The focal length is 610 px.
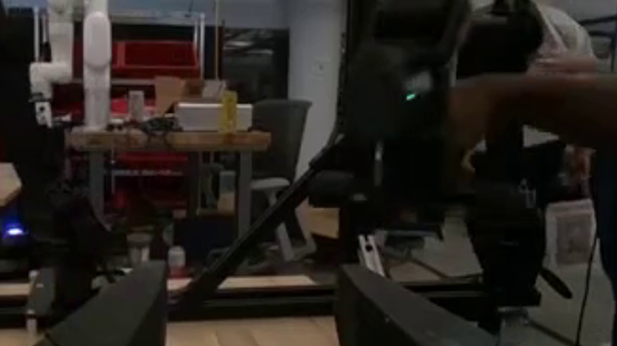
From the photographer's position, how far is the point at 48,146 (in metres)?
0.66

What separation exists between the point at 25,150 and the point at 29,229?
0.10m

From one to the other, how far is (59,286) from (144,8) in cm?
488.7

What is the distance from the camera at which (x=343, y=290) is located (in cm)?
10.4

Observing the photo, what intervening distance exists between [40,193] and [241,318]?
1.007 ft

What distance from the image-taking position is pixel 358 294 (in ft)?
0.32

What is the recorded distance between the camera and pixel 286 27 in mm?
5531

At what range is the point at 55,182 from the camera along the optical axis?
67.3cm

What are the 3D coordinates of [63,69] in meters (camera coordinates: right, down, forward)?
(-0.954, -0.408, 2.283)

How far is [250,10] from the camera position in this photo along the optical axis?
544.9 cm

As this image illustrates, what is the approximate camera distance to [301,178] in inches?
32.59

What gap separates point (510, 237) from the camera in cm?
91.3

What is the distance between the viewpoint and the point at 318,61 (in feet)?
18.39

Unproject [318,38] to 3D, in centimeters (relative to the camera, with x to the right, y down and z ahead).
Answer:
(7.1, -119.7, 559.9)

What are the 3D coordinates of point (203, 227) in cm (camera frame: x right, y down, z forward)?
(-52.7, 27.4, 301.4)
